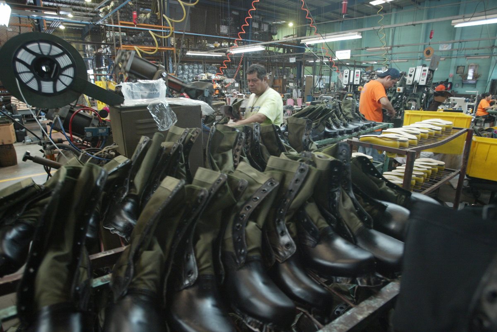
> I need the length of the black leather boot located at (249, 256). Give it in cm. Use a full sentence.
At full length, the black leather boot located at (249, 256) measures close to 29.0 cm.
